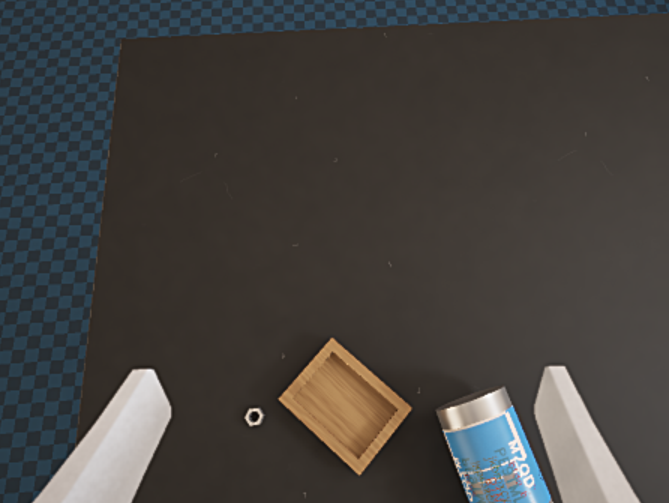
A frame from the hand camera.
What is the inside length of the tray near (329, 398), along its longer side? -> 0.071 m
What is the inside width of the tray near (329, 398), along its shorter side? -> 0.049 m
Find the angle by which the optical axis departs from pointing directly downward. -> 19°
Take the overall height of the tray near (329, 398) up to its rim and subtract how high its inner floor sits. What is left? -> 0.009 m
